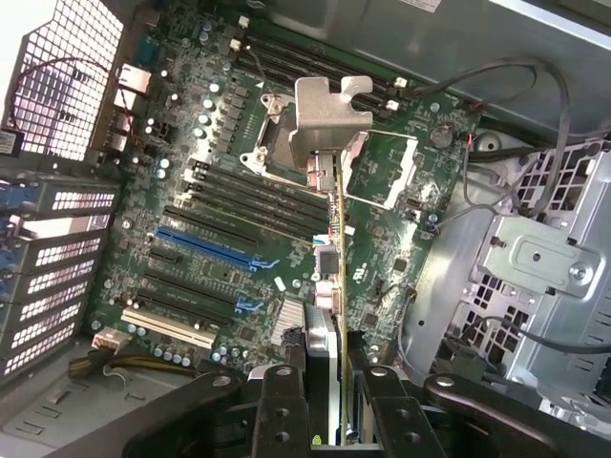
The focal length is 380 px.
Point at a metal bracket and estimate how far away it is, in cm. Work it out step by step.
Position in the image: (529, 255)
Edges: (488, 239), (592, 278)
Span in pixels = √((592 - 488)² + (278 - 239)²) = 111 px
Real span ≈ 8.6 cm
Depth = focal length × real span / span in pixels = 380 × 8.6 / 111 = 29.4 cm
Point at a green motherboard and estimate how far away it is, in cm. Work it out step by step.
Position in the image: (208, 250)
Edges: (123, 158), (425, 261)
Span in pixels = √((425 - 123)² + (261 - 158)²) = 319 px
Real span ≈ 29.1 cm
Depth = focal length × real span / span in pixels = 380 × 29.1 / 319 = 34.7 cm
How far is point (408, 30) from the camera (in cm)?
26.6
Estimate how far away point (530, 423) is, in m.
0.083
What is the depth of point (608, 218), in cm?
27.5
